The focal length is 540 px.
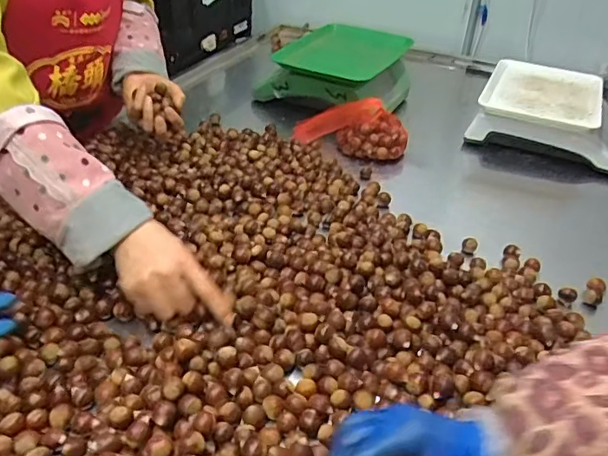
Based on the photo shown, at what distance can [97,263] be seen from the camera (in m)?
0.653

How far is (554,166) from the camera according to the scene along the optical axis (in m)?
0.990

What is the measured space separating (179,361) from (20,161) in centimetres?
27.9

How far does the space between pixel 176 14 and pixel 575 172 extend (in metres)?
0.985

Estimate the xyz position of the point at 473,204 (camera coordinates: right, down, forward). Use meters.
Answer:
(0.322, -0.045, 1.016)

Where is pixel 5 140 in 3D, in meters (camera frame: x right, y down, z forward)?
(-0.323, -0.094, 0.585)

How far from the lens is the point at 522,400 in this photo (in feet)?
1.261

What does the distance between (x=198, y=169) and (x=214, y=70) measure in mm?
717

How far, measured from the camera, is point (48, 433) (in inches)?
19.69

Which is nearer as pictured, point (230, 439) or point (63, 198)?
point (230, 439)

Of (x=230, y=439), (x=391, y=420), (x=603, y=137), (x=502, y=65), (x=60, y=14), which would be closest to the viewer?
(x=391, y=420)

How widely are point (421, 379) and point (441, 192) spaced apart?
54.0cm

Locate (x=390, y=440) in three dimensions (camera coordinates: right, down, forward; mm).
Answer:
(61, 148, 373)

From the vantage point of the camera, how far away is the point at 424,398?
53.6 centimetres

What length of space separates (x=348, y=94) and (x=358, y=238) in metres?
0.399

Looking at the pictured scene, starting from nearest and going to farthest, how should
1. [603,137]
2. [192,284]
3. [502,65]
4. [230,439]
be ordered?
1. [230,439]
2. [192,284]
3. [603,137]
4. [502,65]

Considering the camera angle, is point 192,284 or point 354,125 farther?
point 354,125

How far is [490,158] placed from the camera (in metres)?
1.013

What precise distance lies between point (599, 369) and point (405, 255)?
0.337m

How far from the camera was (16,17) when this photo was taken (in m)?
0.709

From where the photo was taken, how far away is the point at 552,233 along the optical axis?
1.054 m

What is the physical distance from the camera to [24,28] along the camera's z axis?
719 mm
